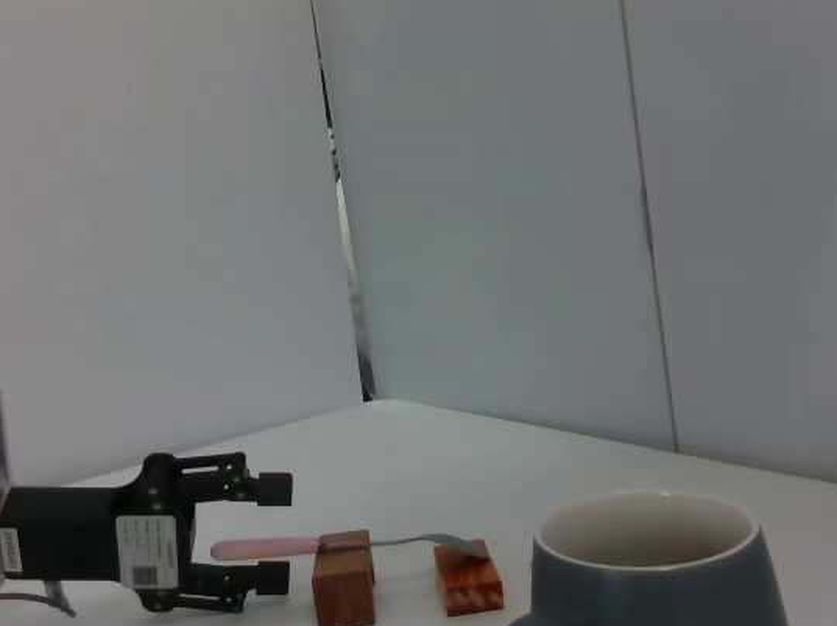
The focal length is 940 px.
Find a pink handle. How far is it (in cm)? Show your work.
Position in the image: (284, 545)
Endpoints: (211, 552), (316, 545)
Size in pixels = √((316 − 211)² + (552 − 545)²) = 105 px
Real size ≈ 6.3 cm
Depth = focal length × real size ÷ size in pixels = 940 × 6.3 ÷ 105 = 56.4 cm
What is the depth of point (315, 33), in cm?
101.9
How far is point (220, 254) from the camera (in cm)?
95.4
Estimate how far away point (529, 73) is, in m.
0.778
